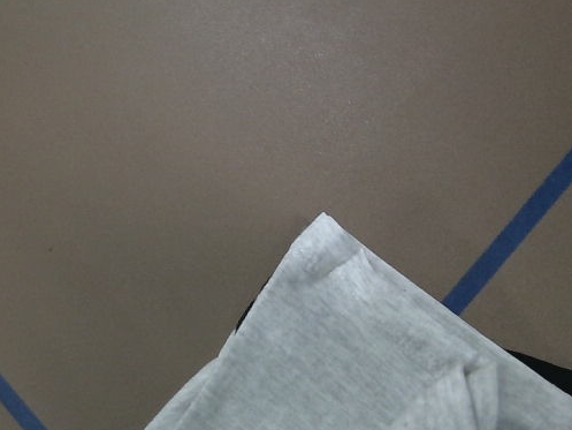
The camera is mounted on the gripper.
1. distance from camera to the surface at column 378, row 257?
0.250 m.
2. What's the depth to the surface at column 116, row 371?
0.282 m.
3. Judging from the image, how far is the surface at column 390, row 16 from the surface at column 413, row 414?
0.199 m.
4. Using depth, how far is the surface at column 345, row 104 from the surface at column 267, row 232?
0.078 m.
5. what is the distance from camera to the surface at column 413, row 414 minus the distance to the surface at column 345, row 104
-0.049 m.
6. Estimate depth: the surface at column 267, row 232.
0.274 m.
